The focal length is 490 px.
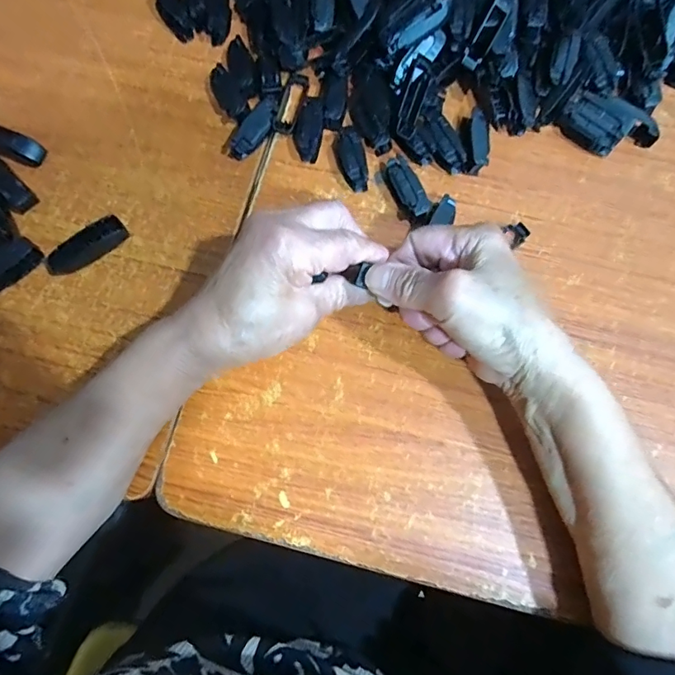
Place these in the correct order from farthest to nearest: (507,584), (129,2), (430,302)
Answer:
(129,2), (507,584), (430,302)

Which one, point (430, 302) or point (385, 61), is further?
point (385, 61)

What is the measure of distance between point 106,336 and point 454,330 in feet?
0.762

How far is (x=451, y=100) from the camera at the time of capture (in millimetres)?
386

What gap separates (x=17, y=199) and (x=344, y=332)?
25.4 cm

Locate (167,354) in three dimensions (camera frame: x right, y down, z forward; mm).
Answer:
(-94, 9, 269)

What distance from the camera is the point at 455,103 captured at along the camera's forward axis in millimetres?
386

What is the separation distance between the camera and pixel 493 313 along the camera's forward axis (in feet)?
0.809

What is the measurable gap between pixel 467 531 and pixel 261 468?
0.446 feet

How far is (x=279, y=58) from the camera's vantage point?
373 mm

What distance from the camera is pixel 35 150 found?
14.57 inches

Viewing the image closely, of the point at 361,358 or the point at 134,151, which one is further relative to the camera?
the point at 134,151

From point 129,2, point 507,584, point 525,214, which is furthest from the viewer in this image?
point 129,2

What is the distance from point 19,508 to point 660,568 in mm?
329

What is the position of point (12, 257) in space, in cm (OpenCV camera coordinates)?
(-22.3, -5.5, 33.3)

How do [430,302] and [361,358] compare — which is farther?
[361,358]

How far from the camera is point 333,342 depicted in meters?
0.332

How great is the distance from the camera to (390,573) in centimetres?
29.6

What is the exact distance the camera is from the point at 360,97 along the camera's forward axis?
0.372 m

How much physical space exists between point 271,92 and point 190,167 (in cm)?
8.4

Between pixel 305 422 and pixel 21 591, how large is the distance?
0.582 ft

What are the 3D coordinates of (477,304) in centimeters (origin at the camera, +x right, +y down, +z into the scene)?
(7.1, -1.7, 24.6)

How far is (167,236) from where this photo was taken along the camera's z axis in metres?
0.355
